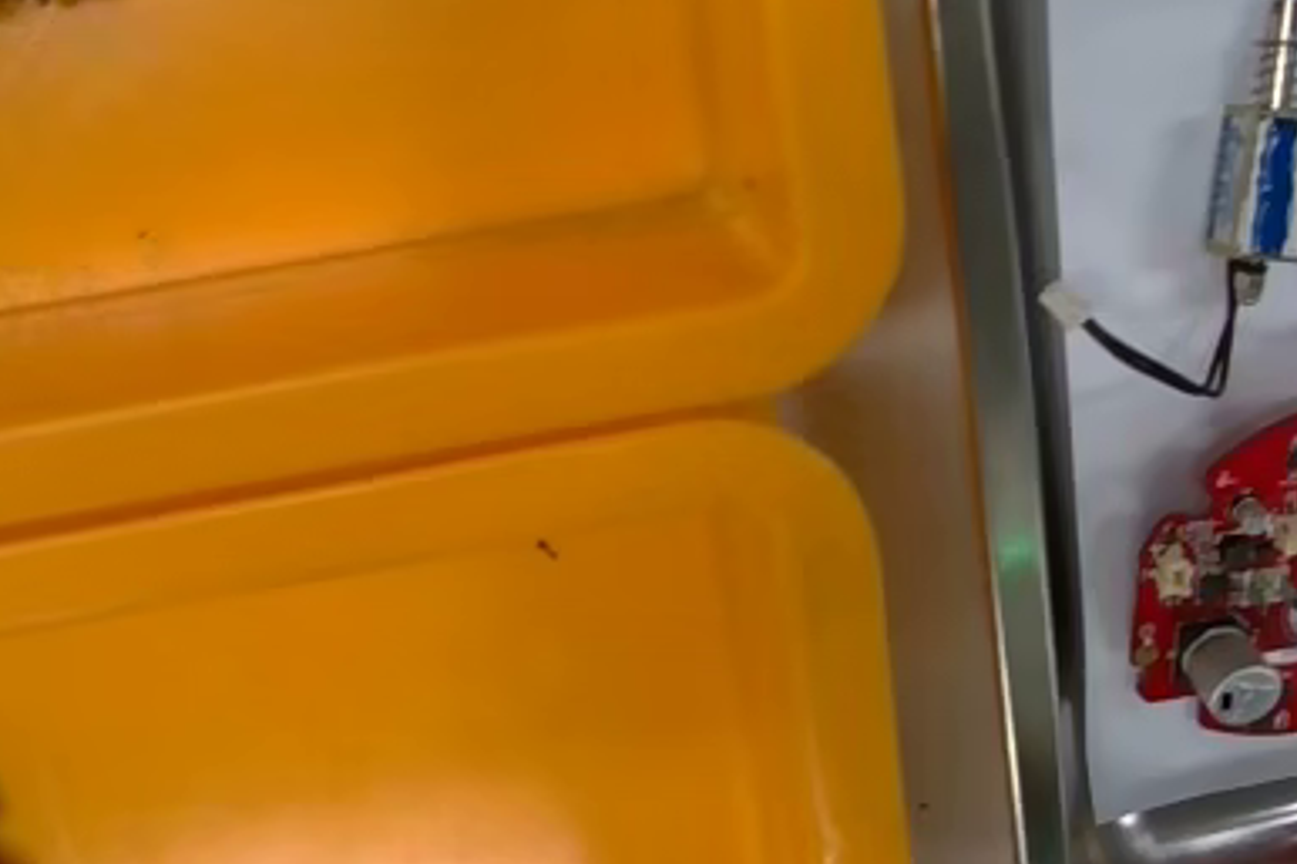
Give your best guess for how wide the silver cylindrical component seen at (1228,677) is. A grasp on the silver cylindrical component seen at (1228,677) requires a jaw opening of about 2.0 centimeters.
